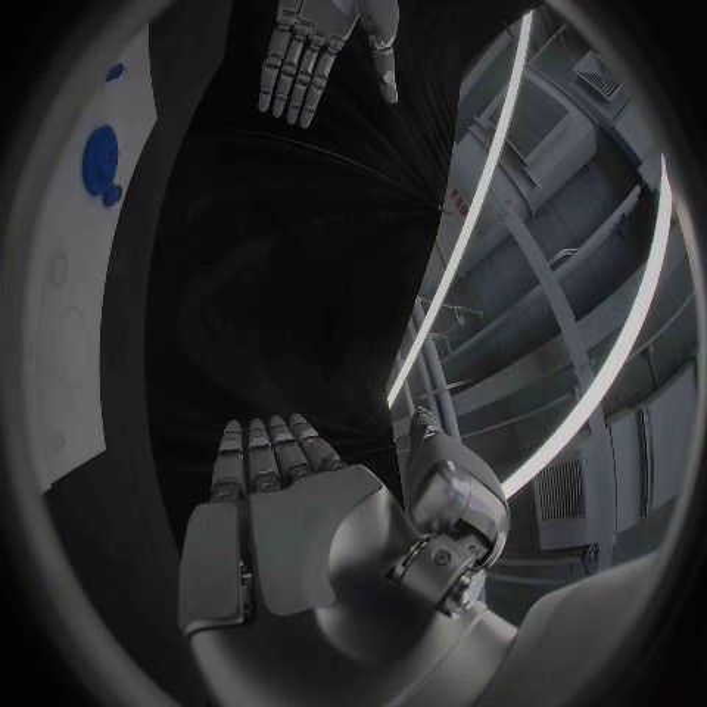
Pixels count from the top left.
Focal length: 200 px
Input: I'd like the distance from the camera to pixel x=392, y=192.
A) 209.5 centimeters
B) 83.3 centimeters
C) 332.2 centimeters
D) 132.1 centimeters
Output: B)
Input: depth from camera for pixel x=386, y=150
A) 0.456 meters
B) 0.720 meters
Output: B)
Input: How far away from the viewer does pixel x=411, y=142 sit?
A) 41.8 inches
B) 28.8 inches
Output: B)
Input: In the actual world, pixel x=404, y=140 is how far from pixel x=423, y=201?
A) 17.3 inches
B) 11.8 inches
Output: B)
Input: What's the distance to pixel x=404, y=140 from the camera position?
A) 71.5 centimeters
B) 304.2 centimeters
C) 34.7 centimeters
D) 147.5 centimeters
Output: A)
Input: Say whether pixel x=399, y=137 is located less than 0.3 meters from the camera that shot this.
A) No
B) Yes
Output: A)
